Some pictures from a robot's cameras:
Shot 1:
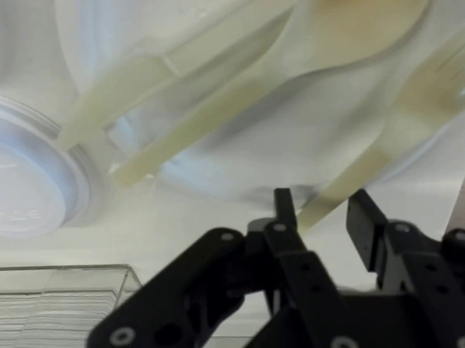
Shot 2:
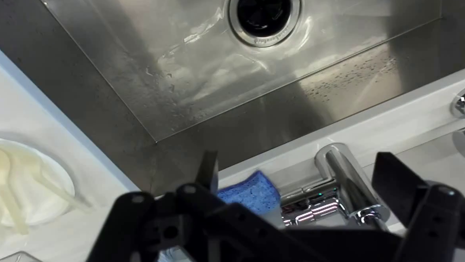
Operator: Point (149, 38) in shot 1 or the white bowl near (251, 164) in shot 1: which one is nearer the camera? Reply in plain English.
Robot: Should be point (149, 38) in shot 1.
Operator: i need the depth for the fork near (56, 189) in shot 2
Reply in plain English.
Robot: Roughly 36.4 centimeters.
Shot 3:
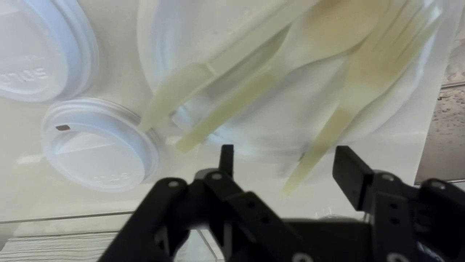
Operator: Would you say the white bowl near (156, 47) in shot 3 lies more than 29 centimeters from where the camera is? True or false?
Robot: False.
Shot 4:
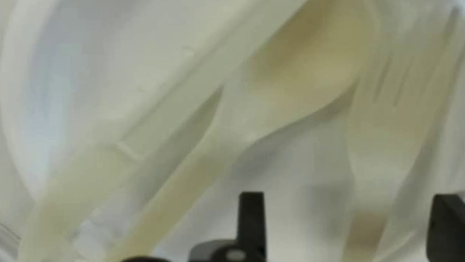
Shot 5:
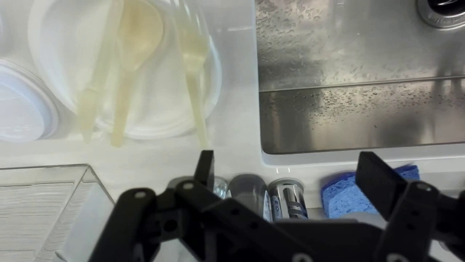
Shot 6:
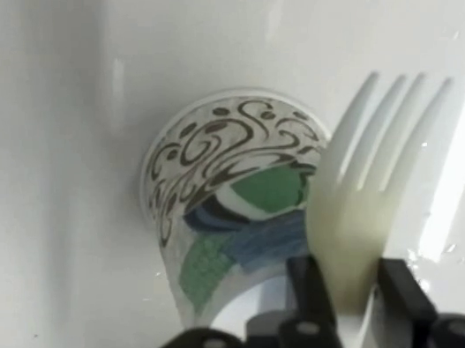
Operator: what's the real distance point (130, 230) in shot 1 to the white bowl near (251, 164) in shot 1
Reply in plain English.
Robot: It comes to 9.6 centimeters.
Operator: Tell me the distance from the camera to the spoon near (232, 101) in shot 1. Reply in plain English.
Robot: 14.9 centimeters.
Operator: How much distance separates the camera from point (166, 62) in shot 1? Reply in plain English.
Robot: It's 14.3 centimeters away.
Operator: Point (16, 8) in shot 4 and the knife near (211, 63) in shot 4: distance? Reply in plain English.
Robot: About 5.6 centimeters, straight-line.
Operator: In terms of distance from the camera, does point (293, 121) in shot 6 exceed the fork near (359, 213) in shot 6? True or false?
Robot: True.
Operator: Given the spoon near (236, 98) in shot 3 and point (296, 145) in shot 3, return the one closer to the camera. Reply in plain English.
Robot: The nearer one is the spoon near (236, 98) in shot 3.
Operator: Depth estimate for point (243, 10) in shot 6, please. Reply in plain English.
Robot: Roughly 25.7 centimeters.
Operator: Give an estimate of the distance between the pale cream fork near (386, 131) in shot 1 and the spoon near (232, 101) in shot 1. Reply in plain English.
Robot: approx 6.9 centimeters
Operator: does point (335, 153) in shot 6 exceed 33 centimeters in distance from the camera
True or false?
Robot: False.
